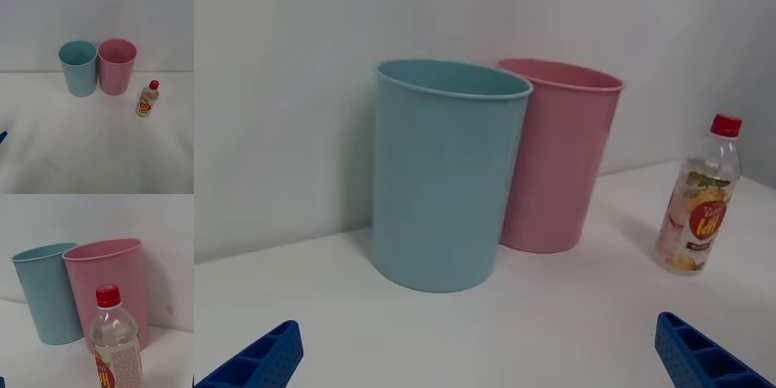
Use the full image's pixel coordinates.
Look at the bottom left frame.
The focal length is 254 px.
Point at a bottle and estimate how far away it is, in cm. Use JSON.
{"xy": [117, 360], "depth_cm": 33.7}
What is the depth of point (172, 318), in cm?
59.6
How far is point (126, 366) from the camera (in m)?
0.344
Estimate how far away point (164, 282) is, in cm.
56.9
